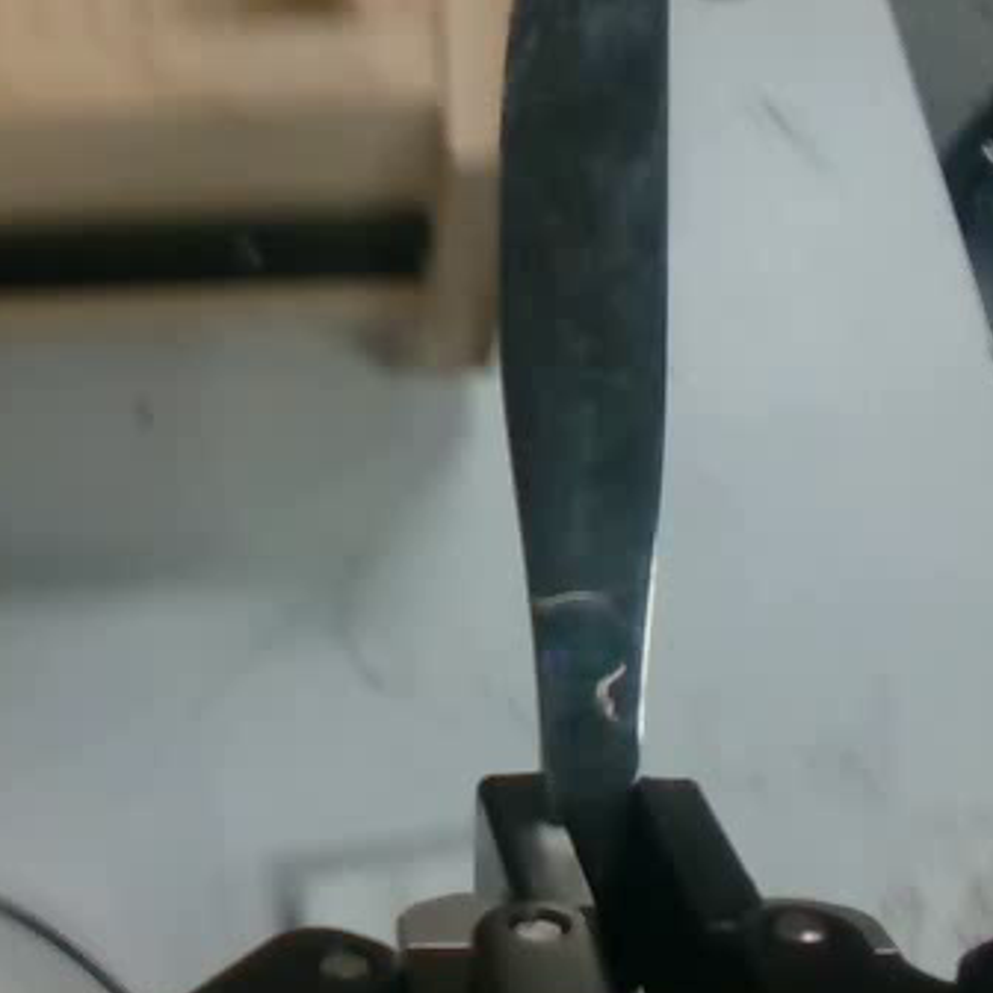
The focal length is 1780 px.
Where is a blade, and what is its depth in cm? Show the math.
Position in the image: (586, 66)
Edges: (503, 364), (663, 366)
Size in the image = √((663 - 503)² + (366 - 364)²) = 160 px
Actual size ≈ 1.5 cm
Depth = focal length × actual size / size in the image = 1780 × 1.5 / 160 = 16.7 cm
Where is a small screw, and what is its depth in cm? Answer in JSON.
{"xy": [799, 926], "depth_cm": 13.8}
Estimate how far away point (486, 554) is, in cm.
37.1
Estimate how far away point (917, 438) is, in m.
0.38
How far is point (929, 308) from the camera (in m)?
0.38
